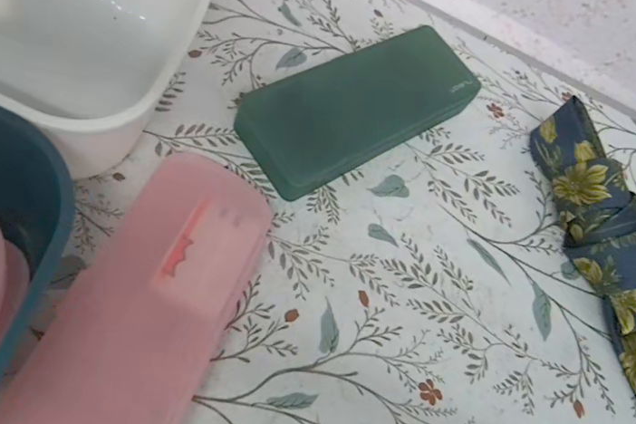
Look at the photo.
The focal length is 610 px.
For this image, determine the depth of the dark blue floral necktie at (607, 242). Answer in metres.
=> 0.419 metres.
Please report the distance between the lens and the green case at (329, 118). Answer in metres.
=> 0.412 metres.
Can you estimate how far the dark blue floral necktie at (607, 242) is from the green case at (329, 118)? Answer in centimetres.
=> 20.8 centimetres.
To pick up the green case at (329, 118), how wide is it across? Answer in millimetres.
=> 74 millimetres.
